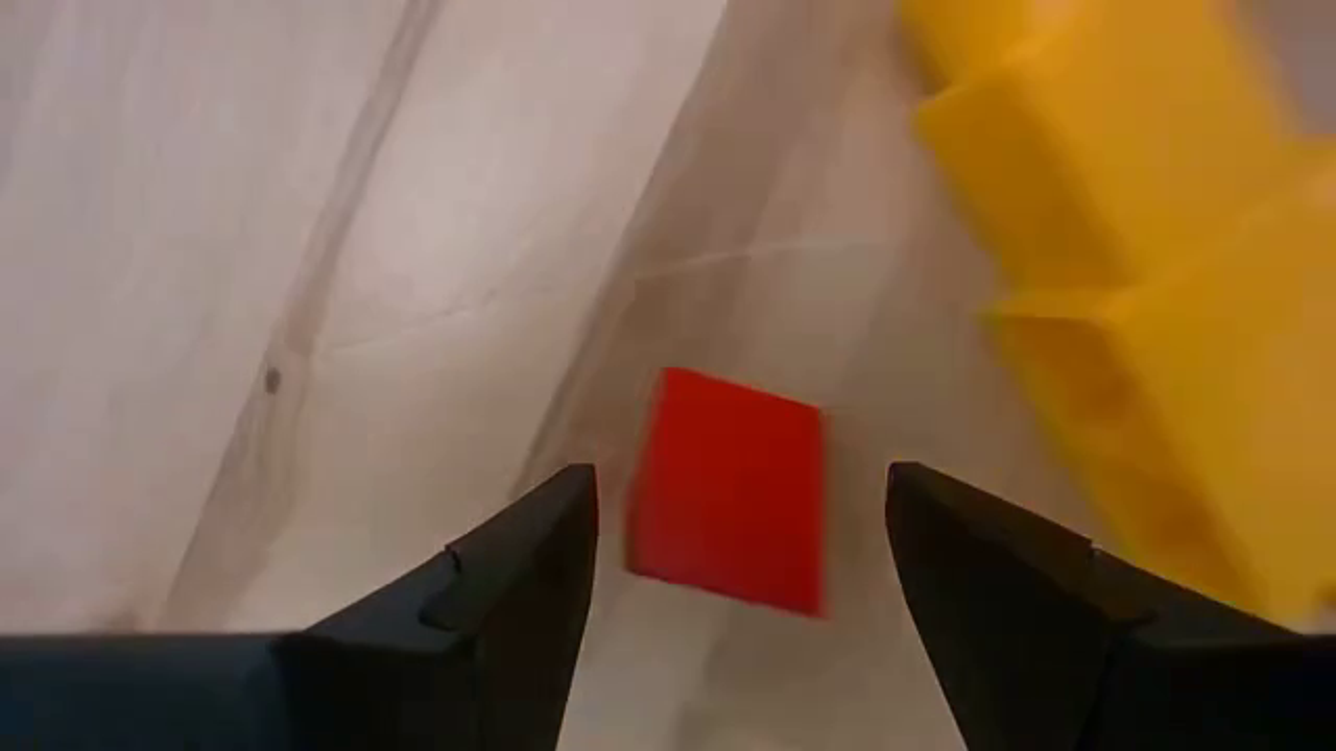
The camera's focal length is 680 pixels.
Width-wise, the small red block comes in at 3.2 cm.
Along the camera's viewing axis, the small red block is 11.0 cm out.
